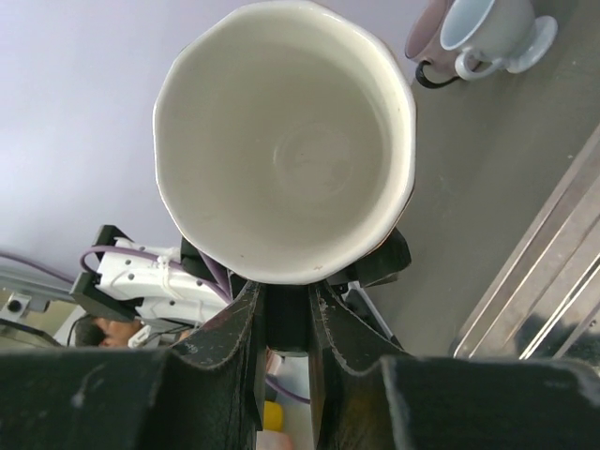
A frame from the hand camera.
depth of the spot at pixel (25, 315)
Maybe 75.1 centimeters.
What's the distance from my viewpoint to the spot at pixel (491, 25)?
Roughly 37.7 centimeters from the viewpoint.
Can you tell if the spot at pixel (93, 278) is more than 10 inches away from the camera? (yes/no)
yes
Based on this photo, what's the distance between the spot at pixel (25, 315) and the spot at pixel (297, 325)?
About 85.7 centimeters.
